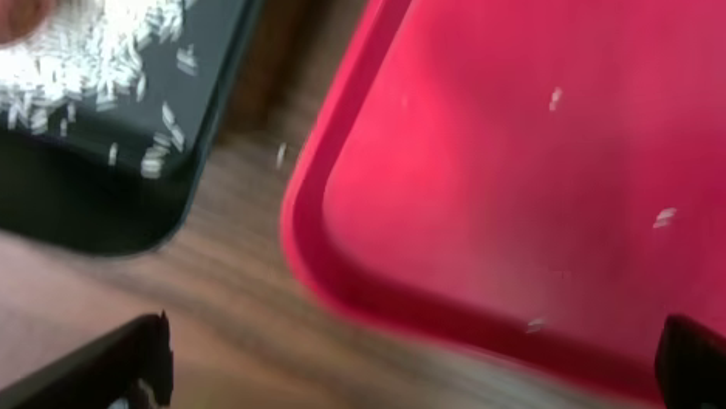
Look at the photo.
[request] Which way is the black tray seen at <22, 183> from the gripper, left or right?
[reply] left
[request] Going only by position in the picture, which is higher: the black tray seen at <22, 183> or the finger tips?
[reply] the black tray seen at <22, 183>
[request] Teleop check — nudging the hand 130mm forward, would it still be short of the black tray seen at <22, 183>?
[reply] no
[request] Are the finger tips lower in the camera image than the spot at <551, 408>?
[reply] no
